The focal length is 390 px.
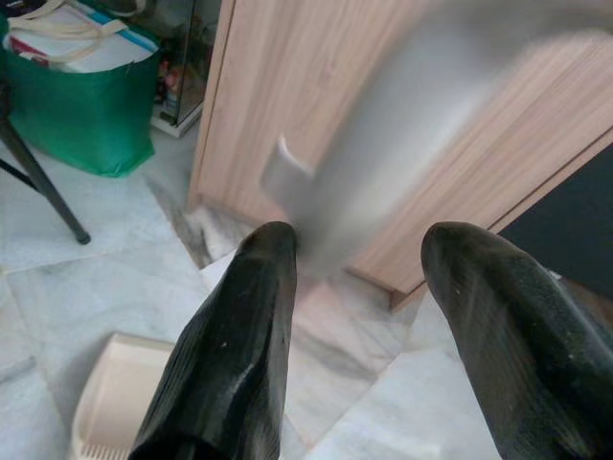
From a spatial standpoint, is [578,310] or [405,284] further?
[405,284]

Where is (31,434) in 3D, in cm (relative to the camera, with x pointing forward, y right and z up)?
(58.3, -41.8, -31.2)

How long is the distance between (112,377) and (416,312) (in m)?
0.687

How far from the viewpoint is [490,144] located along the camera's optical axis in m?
0.583

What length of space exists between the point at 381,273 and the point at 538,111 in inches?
18.02

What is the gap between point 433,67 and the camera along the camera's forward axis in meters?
0.069

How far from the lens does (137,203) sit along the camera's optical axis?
0.880 m

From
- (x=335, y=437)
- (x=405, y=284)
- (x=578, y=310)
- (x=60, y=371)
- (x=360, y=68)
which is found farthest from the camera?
(x=405, y=284)

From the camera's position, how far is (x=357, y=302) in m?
0.935

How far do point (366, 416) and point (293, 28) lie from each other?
2.367ft

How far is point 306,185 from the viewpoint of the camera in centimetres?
9.4

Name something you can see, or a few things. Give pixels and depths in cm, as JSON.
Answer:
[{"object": "blurred handle", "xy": [383, 154], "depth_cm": 7.9}]

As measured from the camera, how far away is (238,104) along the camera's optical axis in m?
0.662

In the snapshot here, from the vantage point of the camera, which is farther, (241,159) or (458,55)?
(241,159)

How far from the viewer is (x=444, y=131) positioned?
0.074 meters

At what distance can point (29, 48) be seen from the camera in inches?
28.32

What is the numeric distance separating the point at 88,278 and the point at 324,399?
524mm

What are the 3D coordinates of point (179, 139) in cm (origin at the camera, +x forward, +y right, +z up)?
(103.4, -34.4, 23.4)
